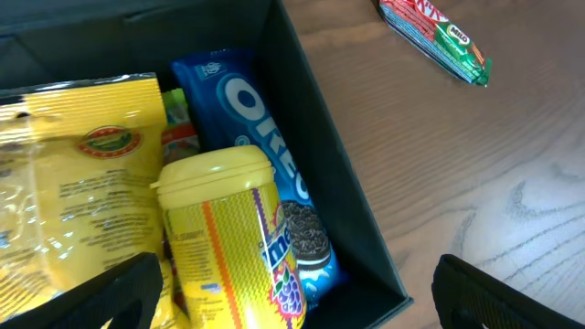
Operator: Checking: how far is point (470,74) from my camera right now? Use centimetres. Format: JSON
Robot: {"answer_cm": 27.8}
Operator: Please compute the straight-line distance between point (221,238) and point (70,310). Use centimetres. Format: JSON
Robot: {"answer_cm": 6.4}
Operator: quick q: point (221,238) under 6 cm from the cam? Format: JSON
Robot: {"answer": false}
